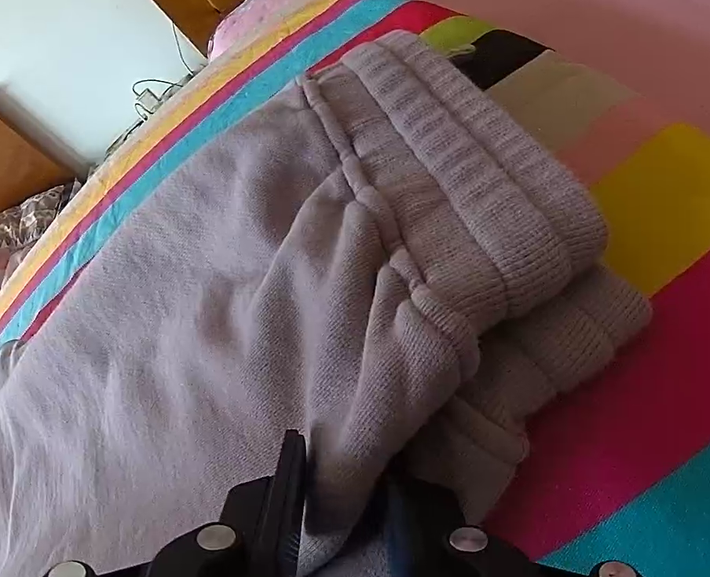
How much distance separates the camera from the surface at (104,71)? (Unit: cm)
133.9 cm
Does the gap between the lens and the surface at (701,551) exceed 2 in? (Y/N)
Y
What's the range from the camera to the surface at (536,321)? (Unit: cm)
12.1 cm
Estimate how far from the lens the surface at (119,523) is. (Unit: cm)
16.3 cm
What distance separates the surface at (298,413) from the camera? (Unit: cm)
13.5 cm
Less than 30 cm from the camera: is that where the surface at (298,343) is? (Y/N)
Y
